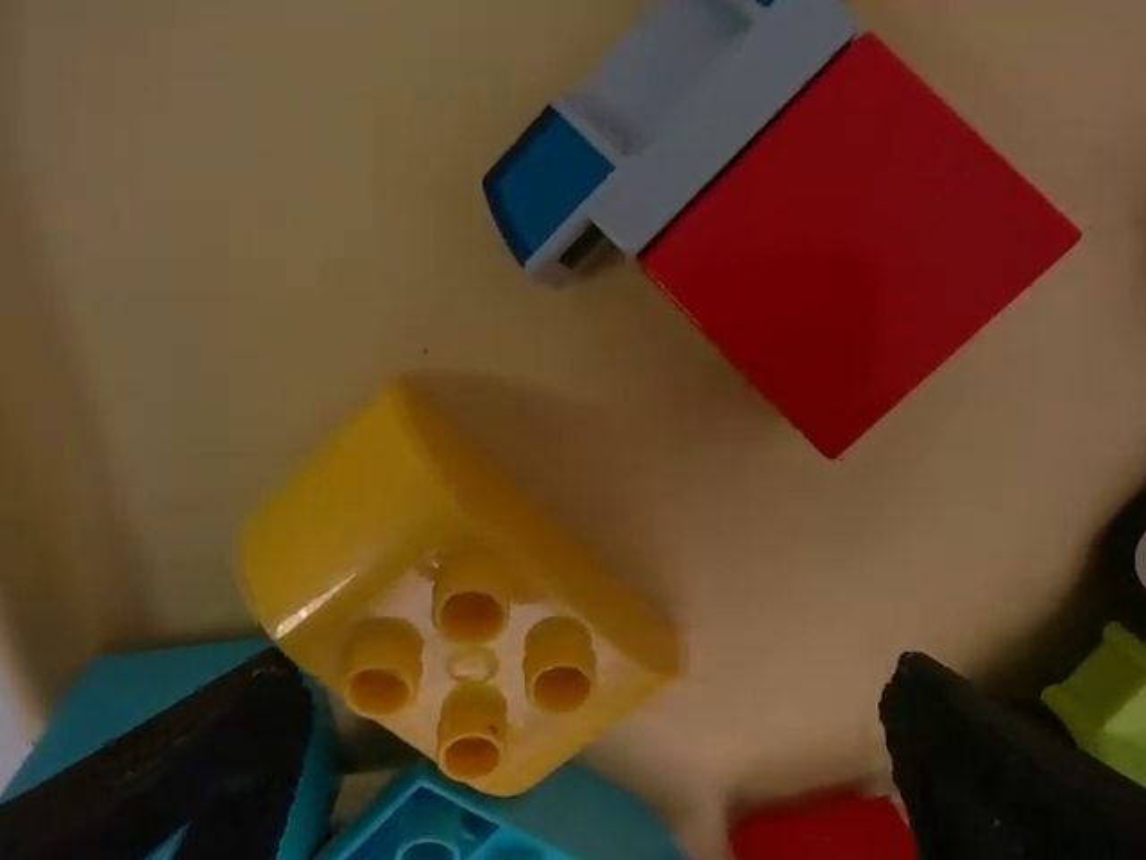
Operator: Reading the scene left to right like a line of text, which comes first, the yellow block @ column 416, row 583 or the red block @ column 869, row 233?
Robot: the yellow block
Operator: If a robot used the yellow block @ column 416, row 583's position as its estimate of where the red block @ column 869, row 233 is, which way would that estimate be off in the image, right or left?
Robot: left
